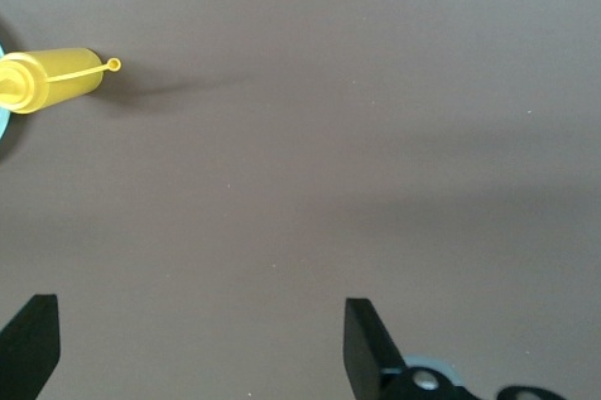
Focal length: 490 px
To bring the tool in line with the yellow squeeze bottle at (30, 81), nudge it left.
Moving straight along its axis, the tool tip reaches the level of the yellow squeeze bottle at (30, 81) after 0.22 m.
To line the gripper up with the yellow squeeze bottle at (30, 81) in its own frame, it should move 0.15 m left and 0.07 m up.
